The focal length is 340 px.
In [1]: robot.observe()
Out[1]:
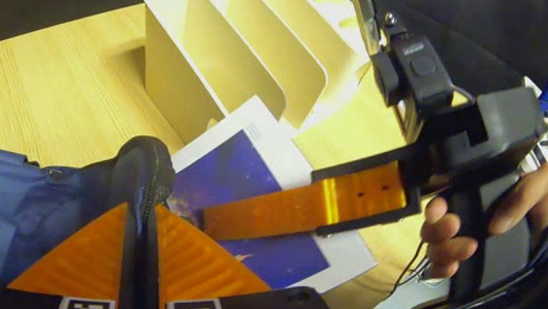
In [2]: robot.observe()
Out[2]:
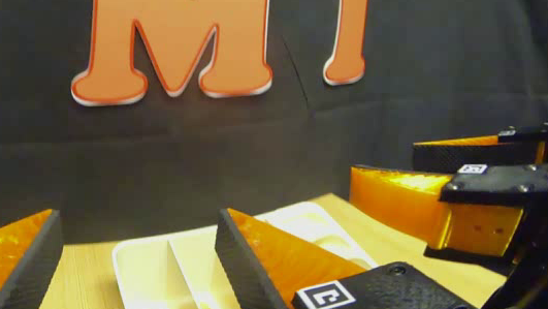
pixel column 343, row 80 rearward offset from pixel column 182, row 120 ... 20.8 cm
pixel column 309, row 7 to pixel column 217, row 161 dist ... 39.2 cm
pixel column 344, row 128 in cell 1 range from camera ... 59.9 cm
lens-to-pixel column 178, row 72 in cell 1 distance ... 37.7 cm
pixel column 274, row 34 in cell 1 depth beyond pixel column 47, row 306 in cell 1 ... 41.4 cm
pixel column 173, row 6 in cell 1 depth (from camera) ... 40.3 cm
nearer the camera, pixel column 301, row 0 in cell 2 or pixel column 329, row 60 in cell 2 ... pixel column 301, row 0 in cell 2
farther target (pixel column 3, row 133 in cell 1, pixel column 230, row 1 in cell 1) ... pixel column 230, row 1 in cell 1
